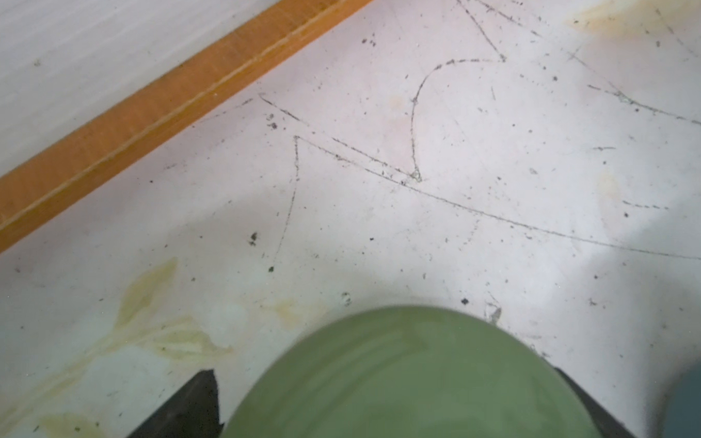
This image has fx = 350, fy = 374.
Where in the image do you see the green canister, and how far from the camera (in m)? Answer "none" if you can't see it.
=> (399, 406), 0.05 meters
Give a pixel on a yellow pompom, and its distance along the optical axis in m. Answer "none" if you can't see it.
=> none
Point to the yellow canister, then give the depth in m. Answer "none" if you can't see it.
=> none
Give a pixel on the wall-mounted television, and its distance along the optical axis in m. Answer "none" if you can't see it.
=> none
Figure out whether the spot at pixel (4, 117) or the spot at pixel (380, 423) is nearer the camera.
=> the spot at pixel (380, 423)
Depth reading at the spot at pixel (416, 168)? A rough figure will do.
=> 0.15 meters
